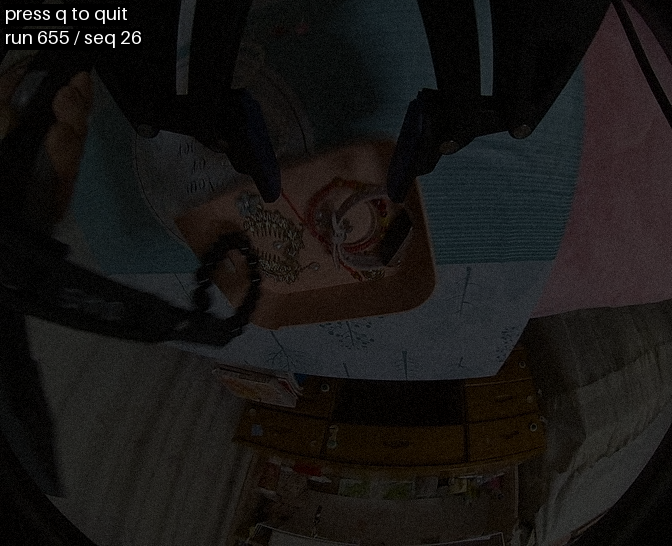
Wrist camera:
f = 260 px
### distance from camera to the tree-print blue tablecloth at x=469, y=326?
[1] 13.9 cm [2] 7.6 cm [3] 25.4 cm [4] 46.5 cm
[3]

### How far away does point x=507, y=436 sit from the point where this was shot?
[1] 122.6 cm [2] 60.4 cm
[2]

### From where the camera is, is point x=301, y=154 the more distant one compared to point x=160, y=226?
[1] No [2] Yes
[1]

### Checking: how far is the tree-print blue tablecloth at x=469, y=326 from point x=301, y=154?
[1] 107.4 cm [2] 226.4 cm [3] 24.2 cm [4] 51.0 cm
[3]

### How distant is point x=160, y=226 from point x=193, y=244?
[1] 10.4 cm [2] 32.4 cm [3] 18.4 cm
[1]

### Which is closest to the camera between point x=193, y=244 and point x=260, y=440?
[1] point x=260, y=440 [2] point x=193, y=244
[2]

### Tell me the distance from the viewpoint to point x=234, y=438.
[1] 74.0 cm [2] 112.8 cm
[1]

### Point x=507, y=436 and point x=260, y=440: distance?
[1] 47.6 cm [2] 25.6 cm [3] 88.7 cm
[3]

